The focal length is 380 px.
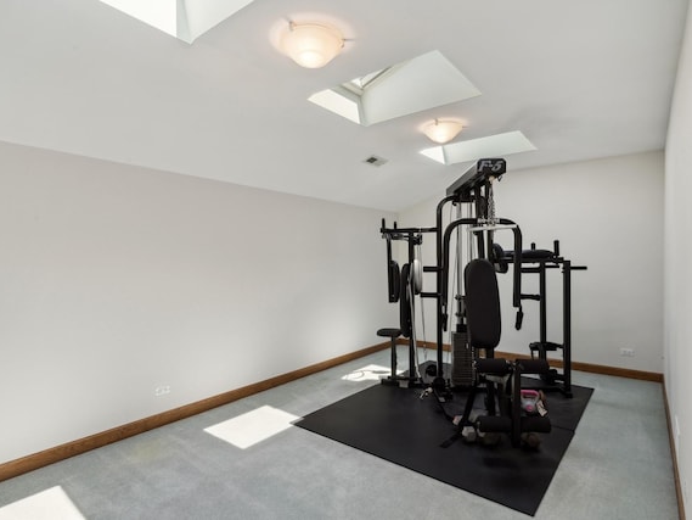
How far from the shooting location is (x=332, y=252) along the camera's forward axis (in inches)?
216

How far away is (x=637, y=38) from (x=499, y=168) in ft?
3.70

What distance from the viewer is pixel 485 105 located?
10.7 feet

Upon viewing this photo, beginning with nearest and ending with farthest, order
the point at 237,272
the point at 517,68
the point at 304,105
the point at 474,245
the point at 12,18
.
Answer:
the point at 12,18 < the point at 517,68 < the point at 304,105 < the point at 237,272 < the point at 474,245

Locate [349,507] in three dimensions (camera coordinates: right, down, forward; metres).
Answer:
(0.02, 1.49, 2.31)

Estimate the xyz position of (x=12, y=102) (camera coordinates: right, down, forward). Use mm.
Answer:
(-2086, -983, 2454)

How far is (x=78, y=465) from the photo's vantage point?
2.86 metres

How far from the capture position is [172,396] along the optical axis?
3629 mm

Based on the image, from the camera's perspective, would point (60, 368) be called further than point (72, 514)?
Yes

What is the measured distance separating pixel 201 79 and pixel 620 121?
3722mm

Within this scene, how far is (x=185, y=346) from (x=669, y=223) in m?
4.58

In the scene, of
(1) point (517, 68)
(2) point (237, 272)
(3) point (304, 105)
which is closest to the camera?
(1) point (517, 68)

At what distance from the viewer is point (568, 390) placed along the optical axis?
4.01 metres

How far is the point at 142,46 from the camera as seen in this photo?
232cm

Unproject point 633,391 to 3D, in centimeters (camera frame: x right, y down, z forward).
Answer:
(314, 144, 412)

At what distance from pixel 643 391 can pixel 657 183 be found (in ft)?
7.85

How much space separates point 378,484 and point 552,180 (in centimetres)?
444

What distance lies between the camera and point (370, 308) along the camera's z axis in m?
6.16

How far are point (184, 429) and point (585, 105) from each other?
177 inches

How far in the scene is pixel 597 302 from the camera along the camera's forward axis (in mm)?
4786

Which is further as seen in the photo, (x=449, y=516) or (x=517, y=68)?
(x=517, y=68)

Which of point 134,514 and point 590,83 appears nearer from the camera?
point 134,514

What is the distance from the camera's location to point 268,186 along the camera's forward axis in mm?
4449
